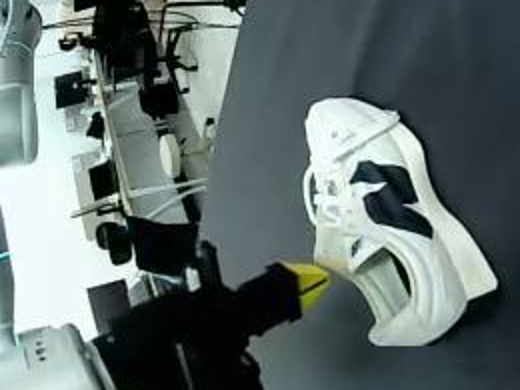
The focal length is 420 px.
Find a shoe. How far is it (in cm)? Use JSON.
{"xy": [387, 233], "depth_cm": 36.2}
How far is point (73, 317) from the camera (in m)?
3.162
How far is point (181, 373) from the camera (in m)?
0.257
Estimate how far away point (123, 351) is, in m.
0.250
